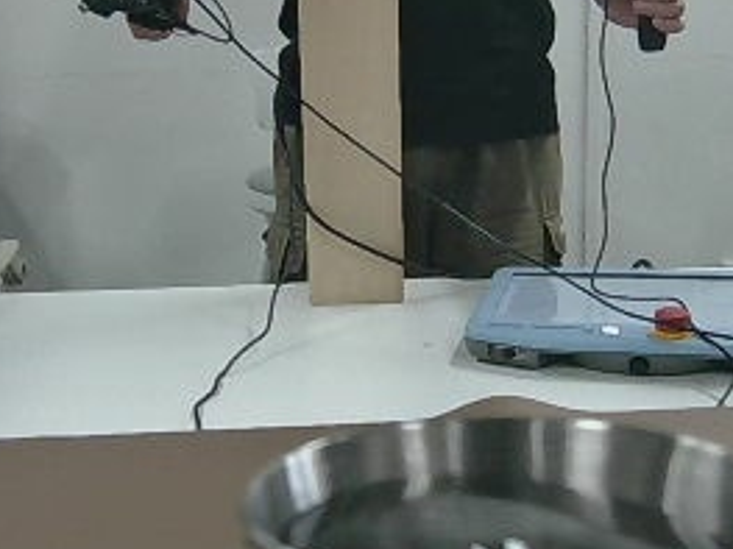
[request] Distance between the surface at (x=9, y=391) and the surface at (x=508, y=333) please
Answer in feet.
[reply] About 1.4 feet.
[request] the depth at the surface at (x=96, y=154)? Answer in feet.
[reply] About 8.4 feet.
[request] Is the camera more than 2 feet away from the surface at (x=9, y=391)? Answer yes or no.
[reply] Yes.
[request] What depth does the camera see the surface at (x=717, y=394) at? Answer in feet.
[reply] About 3.3 feet.
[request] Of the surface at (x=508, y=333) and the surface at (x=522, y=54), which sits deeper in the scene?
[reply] The surface at (x=522, y=54).
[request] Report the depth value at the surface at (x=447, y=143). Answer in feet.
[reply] About 5.4 feet.
